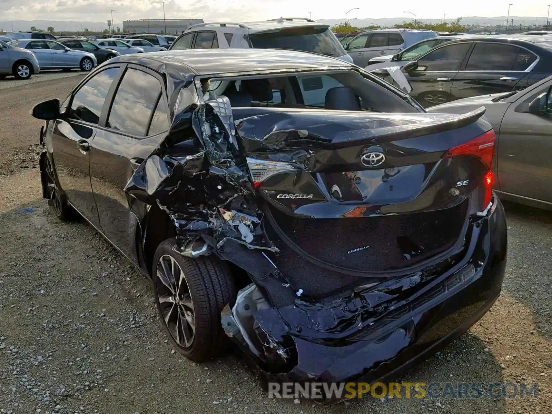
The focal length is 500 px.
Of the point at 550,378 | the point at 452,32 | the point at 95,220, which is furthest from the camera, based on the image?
the point at 452,32

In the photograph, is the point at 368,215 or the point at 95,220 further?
the point at 95,220

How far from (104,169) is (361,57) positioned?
1309 centimetres

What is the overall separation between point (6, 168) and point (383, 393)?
6295 millimetres

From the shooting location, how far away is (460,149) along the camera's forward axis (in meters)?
2.25

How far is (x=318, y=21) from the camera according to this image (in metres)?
8.55

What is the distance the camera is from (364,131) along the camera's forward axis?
2.14 metres

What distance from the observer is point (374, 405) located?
2441 millimetres

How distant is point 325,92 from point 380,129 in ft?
5.36

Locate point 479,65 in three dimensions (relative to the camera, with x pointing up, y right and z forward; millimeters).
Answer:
(2173, 3115, 7629)

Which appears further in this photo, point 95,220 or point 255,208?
point 95,220

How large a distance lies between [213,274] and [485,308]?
1437 mm

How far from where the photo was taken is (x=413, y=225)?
2.49 metres

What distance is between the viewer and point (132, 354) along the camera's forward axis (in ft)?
9.51

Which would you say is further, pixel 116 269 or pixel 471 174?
pixel 116 269

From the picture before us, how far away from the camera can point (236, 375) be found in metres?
2.68

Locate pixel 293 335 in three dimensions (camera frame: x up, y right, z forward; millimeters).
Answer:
(-553, 77, 2146)

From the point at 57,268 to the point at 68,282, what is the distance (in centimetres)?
30

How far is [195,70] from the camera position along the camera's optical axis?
2.92m

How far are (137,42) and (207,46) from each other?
75.1 ft

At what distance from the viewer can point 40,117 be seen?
4062 millimetres

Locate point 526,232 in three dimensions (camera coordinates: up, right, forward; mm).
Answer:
(-224, 2245, 4453)

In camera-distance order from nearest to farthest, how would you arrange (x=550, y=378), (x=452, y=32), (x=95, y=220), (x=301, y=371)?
(x=301, y=371)
(x=550, y=378)
(x=95, y=220)
(x=452, y=32)
